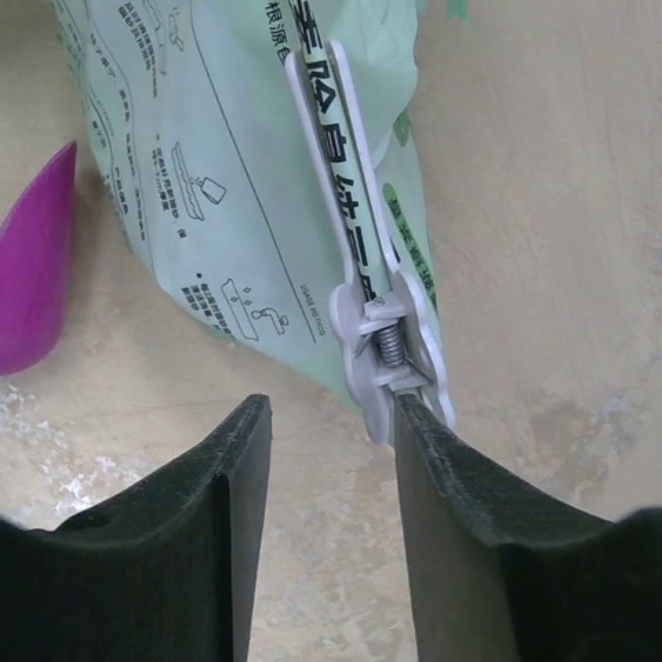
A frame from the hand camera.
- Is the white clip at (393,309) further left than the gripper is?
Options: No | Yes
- No
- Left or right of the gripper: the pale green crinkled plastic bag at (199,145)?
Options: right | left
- left
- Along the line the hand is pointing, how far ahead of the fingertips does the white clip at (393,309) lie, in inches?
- 0.7 in
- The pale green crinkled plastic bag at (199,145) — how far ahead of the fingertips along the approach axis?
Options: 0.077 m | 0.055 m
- 0.077 m
